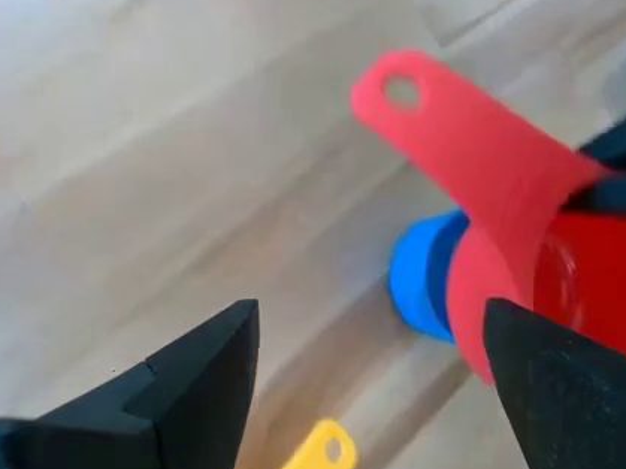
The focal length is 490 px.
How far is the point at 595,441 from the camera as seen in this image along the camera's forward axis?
2.63 inches

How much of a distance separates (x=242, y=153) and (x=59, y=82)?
0.089 meters

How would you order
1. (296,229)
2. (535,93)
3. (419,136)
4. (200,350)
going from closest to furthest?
(200,350)
(419,136)
(296,229)
(535,93)

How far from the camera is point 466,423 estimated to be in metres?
0.294

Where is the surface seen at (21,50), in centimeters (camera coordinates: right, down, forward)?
(-13.0, -8.2, 22.0)

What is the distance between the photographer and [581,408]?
7.0cm

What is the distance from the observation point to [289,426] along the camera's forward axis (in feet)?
0.829

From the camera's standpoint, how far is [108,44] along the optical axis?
0.234 meters

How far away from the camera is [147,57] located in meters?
0.240

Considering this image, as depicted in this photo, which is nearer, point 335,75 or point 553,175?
point 553,175

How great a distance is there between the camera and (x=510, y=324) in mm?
91

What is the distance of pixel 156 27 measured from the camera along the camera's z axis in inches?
9.57

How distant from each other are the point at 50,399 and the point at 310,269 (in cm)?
13.5

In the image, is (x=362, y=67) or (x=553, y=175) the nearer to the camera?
(x=553, y=175)

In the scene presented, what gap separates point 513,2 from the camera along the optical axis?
335 mm

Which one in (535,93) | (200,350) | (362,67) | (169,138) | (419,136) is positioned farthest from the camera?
(535,93)

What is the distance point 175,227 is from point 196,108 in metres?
0.062

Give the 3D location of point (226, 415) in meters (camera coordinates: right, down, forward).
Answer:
(-0.015, 0.031, 0.084)

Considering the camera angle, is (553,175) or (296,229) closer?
(553,175)

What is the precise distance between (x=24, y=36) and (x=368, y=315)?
0.711 ft

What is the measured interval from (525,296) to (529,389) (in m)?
0.045

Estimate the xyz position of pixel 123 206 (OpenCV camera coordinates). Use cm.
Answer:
(-8.9, -1.3, 23.1)

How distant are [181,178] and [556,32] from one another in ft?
0.963
